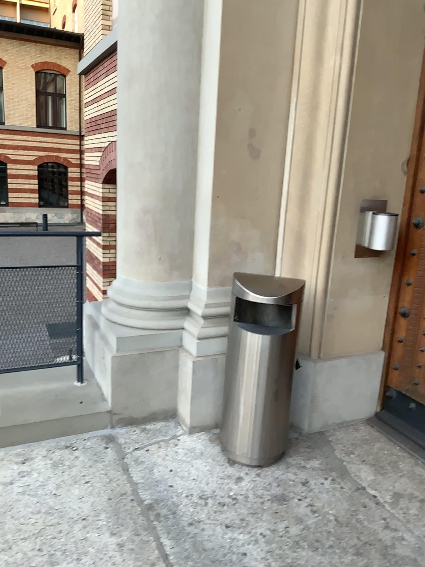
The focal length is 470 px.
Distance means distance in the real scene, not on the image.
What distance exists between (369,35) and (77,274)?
2.20 m

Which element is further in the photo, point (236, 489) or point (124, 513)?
point (236, 489)

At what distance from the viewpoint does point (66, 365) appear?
322 centimetres

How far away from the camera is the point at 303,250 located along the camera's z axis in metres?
2.86

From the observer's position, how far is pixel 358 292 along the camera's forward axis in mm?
2955

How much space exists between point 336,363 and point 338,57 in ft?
5.91

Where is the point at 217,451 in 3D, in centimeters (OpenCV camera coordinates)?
(3, 101, 274)

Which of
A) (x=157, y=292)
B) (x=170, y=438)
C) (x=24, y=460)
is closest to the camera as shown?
(x=24, y=460)

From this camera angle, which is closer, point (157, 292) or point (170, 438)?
point (170, 438)

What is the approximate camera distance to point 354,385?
10.2ft

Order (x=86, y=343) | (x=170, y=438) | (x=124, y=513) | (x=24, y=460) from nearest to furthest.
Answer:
(x=124, y=513) → (x=24, y=460) → (x=170, y=438) → (x=86, y=343)

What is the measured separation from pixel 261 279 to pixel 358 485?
1216mm

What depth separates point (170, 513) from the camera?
7.26 feet

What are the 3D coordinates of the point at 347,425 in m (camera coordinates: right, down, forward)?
(0.90, 0.98, 3.12)

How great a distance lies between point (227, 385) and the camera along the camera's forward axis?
293 cm

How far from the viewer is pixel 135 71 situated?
9.18 ft

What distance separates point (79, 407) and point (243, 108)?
2052mm

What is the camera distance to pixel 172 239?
2.97 metres

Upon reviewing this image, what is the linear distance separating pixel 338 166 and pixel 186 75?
1.05 meters

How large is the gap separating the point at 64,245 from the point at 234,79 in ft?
4.68

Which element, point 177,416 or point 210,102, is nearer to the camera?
point 210,102

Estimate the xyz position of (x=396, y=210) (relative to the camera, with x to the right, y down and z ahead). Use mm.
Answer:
(1154, -418, 2951)

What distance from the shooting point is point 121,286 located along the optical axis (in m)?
3.10
